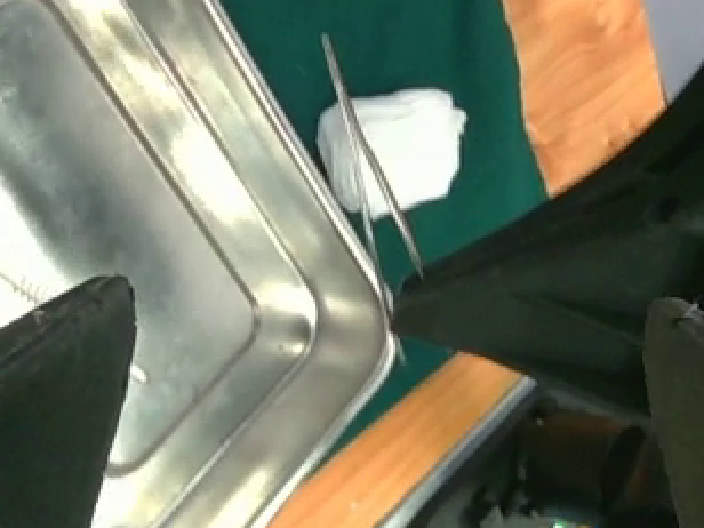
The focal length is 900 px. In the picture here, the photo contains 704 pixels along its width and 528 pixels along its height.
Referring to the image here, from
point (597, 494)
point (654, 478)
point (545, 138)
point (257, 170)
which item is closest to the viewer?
point (257, 170)

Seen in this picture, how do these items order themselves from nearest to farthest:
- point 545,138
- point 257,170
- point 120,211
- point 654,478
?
point 120,211
point 257,170
point 654,478
point 545,138

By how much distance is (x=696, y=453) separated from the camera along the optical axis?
4.81 inches

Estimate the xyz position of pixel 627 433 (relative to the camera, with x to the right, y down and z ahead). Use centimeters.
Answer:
(14.6, 8.9, 47.4)

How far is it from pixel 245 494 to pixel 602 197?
198 millimetres

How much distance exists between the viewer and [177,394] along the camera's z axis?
1.207ft

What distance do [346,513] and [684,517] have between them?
0.327 m

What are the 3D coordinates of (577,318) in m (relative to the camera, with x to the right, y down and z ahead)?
(0.060, 0.014, 0.237)

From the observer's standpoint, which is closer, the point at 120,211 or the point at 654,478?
the point at 120,211

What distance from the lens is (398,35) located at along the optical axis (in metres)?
0.434

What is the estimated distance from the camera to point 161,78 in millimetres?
350

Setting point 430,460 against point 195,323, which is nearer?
point 195,323

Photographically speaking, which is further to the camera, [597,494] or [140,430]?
[597,494]

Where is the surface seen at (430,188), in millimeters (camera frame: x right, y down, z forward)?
(39, -37, 435)

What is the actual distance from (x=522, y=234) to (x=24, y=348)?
156mm

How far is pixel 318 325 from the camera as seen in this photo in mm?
403

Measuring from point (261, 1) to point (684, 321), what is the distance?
292 mm

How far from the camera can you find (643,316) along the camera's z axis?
0.234 metres

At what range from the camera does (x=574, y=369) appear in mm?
248

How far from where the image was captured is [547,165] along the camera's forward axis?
532mm

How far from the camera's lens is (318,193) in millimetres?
357

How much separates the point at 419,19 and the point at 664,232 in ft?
0.849
